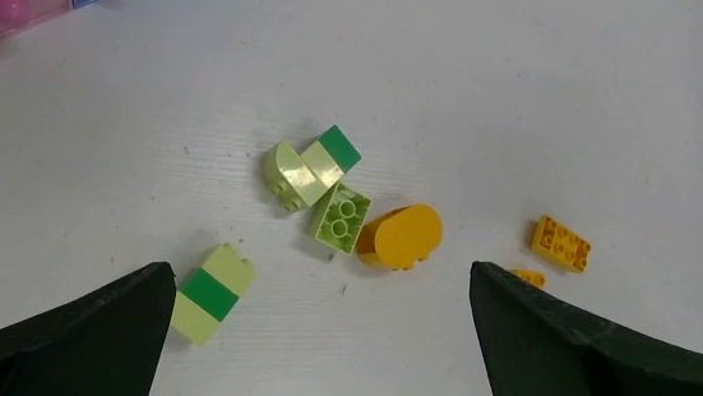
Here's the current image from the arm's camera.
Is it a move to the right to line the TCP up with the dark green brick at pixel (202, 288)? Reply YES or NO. NO
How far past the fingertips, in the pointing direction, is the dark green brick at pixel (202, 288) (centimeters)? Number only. 8
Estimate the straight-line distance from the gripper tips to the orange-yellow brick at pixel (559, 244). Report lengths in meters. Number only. 0.38
